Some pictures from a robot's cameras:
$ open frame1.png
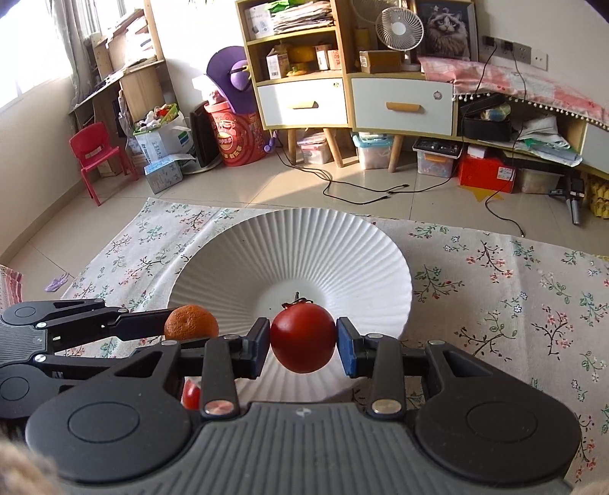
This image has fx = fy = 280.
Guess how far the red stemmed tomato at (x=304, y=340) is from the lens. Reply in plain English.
From the viewpoint of this photo, the red stemmed tomato at (x=304, y=340) is 13.6 centimetres away.
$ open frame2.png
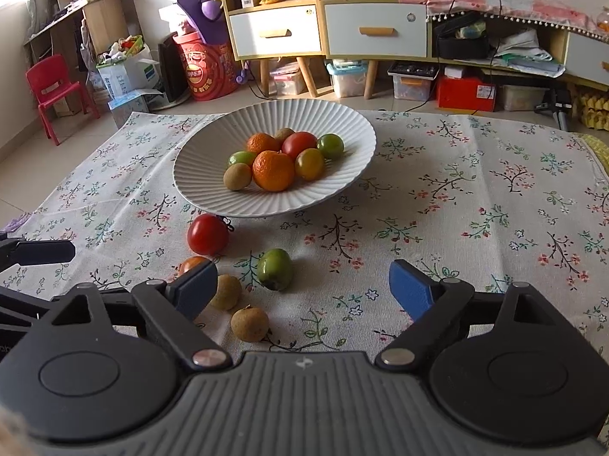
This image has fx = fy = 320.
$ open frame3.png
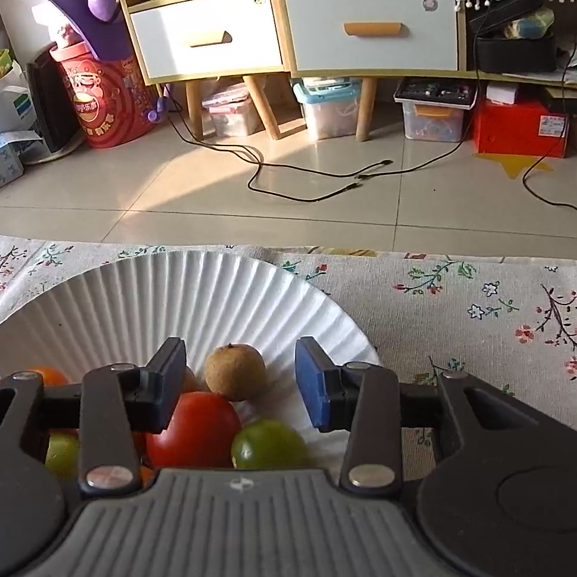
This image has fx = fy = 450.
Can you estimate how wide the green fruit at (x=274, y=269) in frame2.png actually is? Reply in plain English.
Edge to edge, the green fruit at (x=274, y=269) in frame2.png spans 2.7 centimetres.
